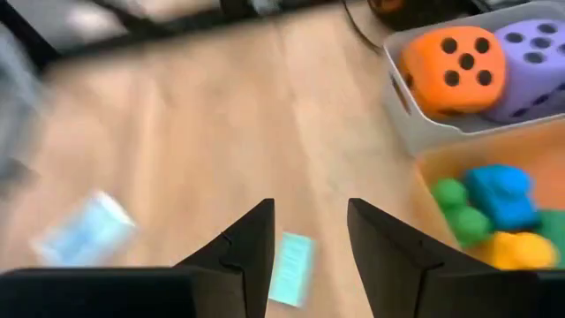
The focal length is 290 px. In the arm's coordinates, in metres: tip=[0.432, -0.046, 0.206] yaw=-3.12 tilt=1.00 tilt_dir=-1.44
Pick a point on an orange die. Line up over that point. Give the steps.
Orange die: pixel (450, 57)
Spot straight below the gripper: (329, 301)
Gap right in the picture ≈ 0.137 m
Gap up in the picture ≈ 0.191 m
Picture right, in the arm's axes = (cos(yaw), sin(yaw)) = (cos(-3.12), sin(-3.12)) = (-1.000, -0.022)
Picture up, in the arm's axes = (-sin(yaw), cos(yaw)) = (0.022, -1.000)
Move = gap right × picture right + gap up × picture up = 0.137 × (-1.000, -0.022) + 0.191 × (0.022, -1.000) = (-0.133, -0.194) m
New position = tip + move = (0.432, -0.046) + (-0.133, -0.194) = (0.299, -0.240) m
Distance to move = √((-0.133)² + (-0.194)²) = 0.235 m
Lined up before the move (within 0.02 m)? 0.235 ≥ 0.02, so no
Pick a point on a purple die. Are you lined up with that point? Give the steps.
Purple die: pixel (530, 57)
Spot straight below the gripper: (329, 301)
Gap right in the picture ≈ 0.217 m
Gap up in the picture ≈ 0.197 m
Picture right, in the arm's axes = (cos(yaw), sin(yaw)) = (cos(-3.12), sin(-3.12)) = (-1.000, -0.022)
Picture up, in the arm's axes = (-sin(yaw), cos(yaw)) = (0.022, -1.000)
Move = gap right × picture right + gap up × picture up = 0.217 × (-1.000, -0.022) + 0.197 × (0.022, -1.000) = (-0.213, -0.202) m
New position = tip + move = (0.432, -0.046) + (-0.213, -0.202) = (0.219, -0.248) m
Distance to move = √((-0.213)² + (-0.202)²) = 0.294 m
Lined up (within 0.02 m)? 0.294 ≥ 0.02, so no
